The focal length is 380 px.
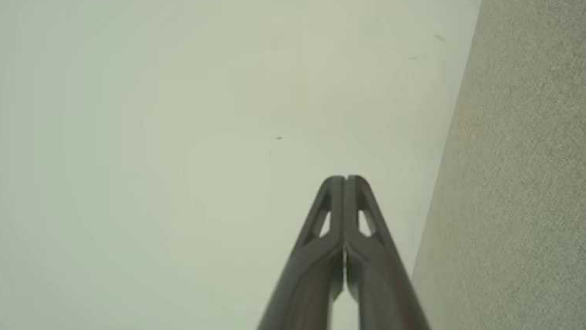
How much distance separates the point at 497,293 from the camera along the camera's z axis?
10.61 inches

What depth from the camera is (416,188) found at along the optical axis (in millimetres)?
660

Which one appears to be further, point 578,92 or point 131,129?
point 131,129

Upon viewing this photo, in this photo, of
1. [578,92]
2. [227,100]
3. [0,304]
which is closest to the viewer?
[578,92]

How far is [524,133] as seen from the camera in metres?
0.235

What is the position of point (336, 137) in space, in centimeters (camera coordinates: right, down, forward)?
(7.0, -4.3, 61.7)

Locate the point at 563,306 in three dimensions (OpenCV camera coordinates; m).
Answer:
(0.148, 0.079, 0.191)

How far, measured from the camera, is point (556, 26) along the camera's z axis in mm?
202

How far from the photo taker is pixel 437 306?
42.7 centimetres

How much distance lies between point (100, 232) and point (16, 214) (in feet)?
0.454

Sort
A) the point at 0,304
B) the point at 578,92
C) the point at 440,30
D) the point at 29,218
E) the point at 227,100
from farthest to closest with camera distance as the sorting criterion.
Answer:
1. the point at 0,304
2. the point at 29,218
3. the point at 227,100
4. the point at 440,30
5. the point at 578,92

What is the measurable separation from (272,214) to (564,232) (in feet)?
1.758

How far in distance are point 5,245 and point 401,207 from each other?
72.3 centimetres

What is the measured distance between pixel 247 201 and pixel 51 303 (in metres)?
0.488

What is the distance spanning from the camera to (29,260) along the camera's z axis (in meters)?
0.782

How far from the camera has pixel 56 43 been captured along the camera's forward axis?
57.4 cm

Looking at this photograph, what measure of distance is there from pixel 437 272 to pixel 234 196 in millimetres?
365

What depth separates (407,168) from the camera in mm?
637

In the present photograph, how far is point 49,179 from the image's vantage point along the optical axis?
0.705m

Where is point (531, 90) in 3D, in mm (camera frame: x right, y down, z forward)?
(156, -49, 229)

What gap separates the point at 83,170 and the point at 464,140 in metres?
0.608

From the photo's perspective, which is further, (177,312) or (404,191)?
(177,312)

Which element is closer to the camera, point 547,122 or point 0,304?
point 547,122
